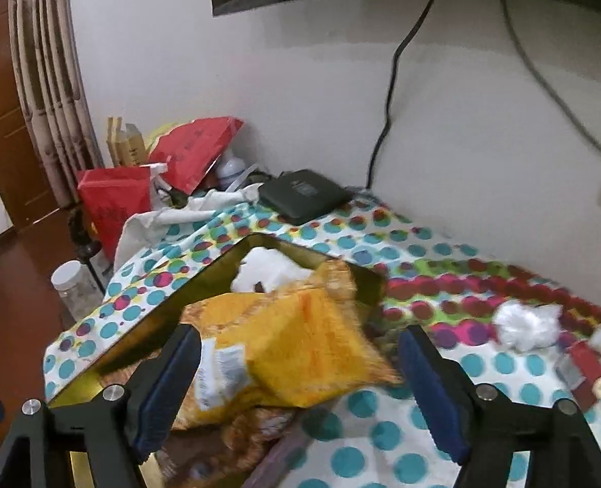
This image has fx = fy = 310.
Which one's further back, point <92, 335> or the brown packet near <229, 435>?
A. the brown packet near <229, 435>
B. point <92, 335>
B.
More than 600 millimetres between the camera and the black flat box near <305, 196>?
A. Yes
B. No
B.
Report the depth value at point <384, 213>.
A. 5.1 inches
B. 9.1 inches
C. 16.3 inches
C.
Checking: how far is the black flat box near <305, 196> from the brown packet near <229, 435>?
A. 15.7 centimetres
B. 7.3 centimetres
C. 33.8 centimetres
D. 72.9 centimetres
C.
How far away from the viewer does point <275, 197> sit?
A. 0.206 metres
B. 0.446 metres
B.
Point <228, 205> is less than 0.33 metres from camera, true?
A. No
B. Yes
A.
